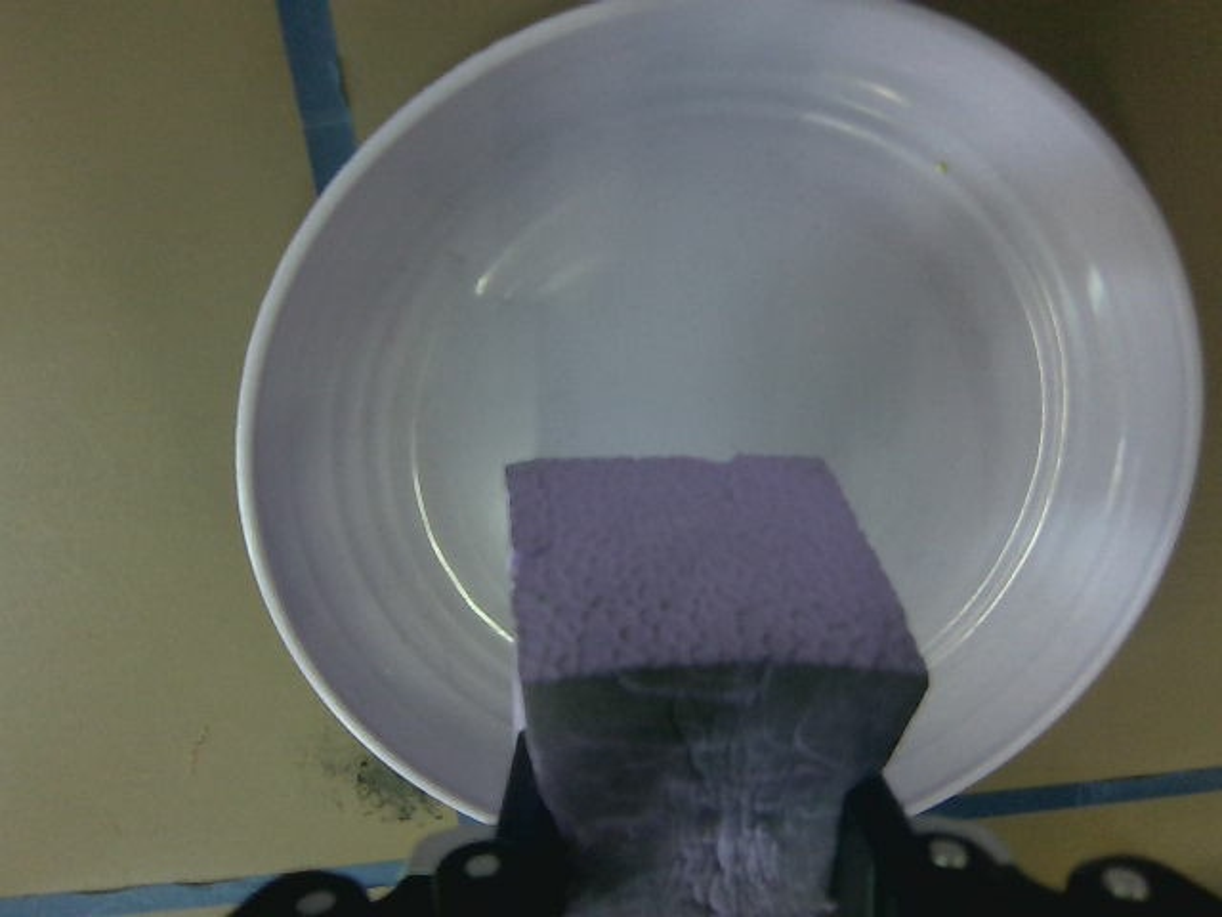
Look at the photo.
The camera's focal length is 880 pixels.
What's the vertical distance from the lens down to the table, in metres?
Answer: 0.191 meters.
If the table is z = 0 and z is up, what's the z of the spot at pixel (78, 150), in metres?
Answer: 0.000 meters.
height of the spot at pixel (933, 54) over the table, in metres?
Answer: 0.021 meters.
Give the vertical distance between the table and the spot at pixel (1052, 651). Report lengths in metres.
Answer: 0.020 meters.
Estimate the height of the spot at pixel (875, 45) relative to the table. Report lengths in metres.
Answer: 0.020 meters.
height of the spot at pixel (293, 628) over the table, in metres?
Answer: 0.027 meters.
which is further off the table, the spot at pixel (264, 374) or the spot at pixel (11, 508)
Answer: The spot at pixel (264, 374).
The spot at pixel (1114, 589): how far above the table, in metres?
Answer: 0.023 meters.
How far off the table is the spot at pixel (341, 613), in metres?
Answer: 0.019 meters.
